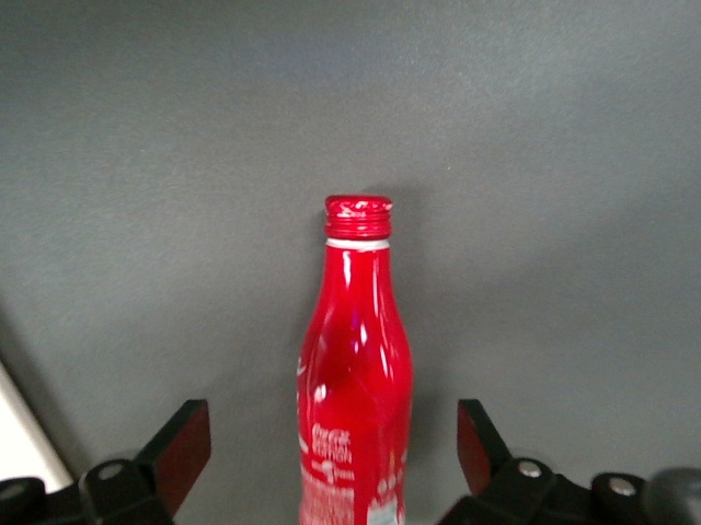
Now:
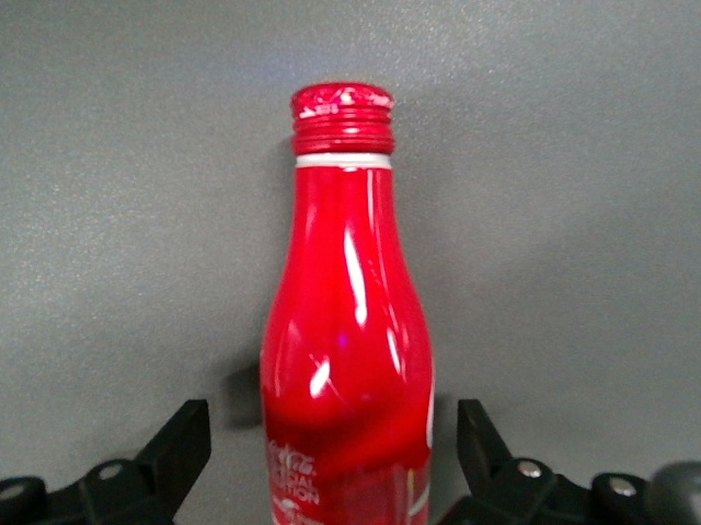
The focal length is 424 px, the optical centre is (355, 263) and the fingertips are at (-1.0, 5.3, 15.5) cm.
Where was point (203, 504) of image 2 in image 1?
[233, 459]
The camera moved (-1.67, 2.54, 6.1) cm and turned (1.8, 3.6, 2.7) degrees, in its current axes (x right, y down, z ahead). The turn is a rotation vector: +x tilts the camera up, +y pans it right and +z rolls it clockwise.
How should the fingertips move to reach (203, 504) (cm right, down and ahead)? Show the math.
Match in image 1: (233, 459)
Lens distortion: small
Corrected for the turn = (233, 459) rotated by (-1.8, -3.6, -2.7) degrees = (212, 486)
Disparity in y = 486 - 504 = -18 px
Pixels from centre = 486 - 263 = 223 px
Depth = (focal length × move down - pixels from centre × move ahead) / disparity = (424 × 2.54 - 223 × 6.1) / (-18) = (1076.96 - 1360.3) / (-18) = -283.34 / (-18) = 15.7 cm
Right of the camera ≈ -5.7 cm
Down from the camera ≈ 9.1 cm
From the fingertips = (right, down, depth) - fingertips = (-5.7, 9.1, 15.7) - (-1.0, 5.3, 15.5) = (-4.7, 3.8, 0.2) cm
Between the fingers? no
